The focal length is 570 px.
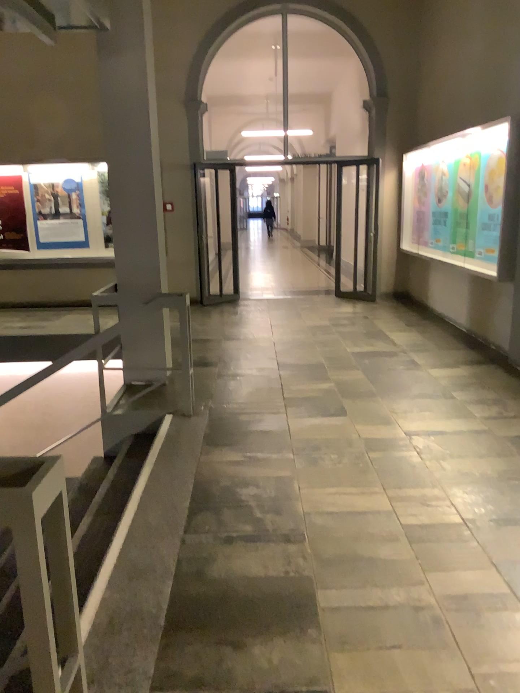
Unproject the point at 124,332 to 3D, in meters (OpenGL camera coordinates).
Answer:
(-1.04, 0.05, -4.43)

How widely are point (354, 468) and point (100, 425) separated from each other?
2.05 metres

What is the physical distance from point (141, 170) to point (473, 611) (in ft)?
12.6

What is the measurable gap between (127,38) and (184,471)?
10.8 feet

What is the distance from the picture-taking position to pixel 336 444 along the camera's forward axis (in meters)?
3.64

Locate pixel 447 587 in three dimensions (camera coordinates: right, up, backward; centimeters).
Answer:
(74, -98, -227)

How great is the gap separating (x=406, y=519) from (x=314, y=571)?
1.99 feet

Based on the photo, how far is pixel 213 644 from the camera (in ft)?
6.57

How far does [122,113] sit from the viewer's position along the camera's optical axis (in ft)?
14.8

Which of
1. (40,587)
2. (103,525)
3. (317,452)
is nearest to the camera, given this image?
(40,587)

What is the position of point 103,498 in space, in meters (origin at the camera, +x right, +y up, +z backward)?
(-0.90, -0.91, -3.30)

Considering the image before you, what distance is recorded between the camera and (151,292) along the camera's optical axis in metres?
4.77

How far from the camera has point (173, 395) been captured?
181 inches

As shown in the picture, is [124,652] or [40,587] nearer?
[40,587]

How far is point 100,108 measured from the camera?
4.57m

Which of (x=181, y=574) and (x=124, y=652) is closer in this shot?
(x=124, y=652)

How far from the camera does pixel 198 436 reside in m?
3.82

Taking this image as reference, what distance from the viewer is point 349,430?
3842 mm

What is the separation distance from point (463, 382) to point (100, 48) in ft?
12.9

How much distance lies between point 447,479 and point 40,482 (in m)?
2.38

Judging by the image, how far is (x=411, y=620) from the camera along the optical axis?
2096 millimetres

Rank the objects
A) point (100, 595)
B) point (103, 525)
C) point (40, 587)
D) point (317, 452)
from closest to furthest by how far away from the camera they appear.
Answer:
point (40, 587) < point (100, 595) < point (103, 525) < point (317, 452)
